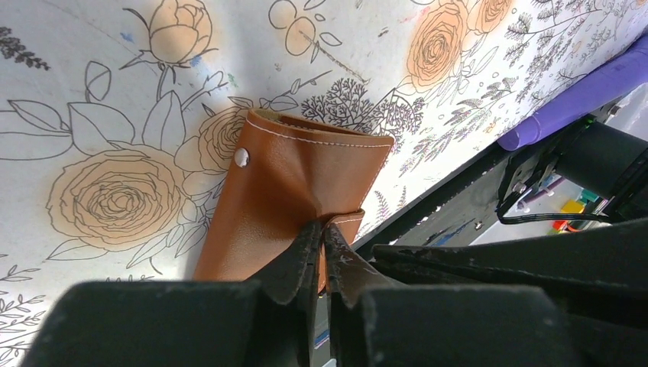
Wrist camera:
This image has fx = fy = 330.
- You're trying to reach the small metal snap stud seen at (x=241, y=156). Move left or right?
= left
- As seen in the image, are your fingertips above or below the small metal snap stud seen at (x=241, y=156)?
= below
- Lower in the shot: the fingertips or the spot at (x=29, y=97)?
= the fingertips
